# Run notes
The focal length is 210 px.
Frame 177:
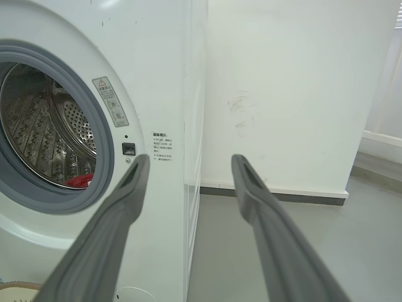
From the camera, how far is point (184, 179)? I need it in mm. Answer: 345
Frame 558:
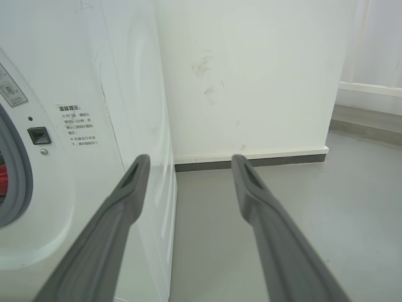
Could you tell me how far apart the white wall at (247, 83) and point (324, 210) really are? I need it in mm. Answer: 538
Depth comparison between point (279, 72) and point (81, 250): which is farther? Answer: point (279, 72)
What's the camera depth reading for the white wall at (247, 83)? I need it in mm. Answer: 807
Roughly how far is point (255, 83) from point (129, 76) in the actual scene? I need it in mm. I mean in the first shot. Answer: 680
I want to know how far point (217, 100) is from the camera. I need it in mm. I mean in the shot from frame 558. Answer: 837
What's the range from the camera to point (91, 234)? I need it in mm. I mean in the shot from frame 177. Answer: 65
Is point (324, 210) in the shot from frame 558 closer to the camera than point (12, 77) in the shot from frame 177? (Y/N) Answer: N.
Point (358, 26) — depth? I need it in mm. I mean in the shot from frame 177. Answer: 740
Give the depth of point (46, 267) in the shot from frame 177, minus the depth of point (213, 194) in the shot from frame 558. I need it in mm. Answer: -376
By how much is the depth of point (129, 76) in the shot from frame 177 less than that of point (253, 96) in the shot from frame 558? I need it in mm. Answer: 546
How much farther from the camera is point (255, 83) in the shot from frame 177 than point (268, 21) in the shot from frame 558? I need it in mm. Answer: 151
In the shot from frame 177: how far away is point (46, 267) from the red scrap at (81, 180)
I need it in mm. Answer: 246
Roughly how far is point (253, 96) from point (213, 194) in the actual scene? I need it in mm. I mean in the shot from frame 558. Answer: 422
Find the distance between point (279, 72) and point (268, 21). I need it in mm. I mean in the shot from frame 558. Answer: 178
